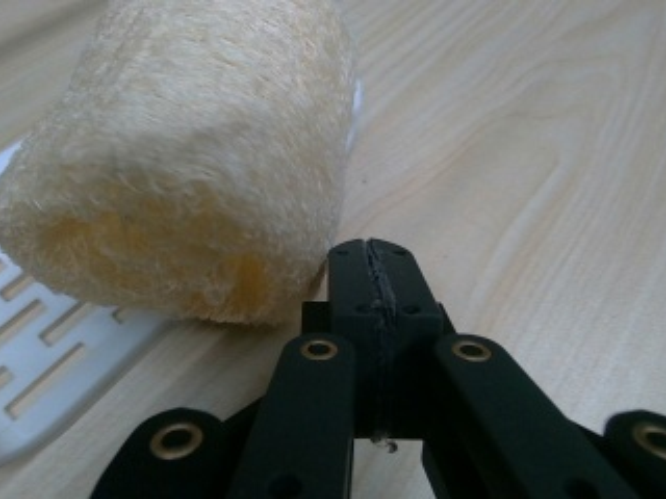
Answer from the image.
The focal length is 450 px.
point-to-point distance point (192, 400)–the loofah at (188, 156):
2.7 inches
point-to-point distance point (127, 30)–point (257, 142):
1.3 inches
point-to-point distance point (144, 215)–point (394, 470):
3.2 inches
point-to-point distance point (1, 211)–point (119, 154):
1.1 inches
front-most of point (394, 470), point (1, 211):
point (1, 211)
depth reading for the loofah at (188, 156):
2.8 inches
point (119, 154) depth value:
2.7 inches
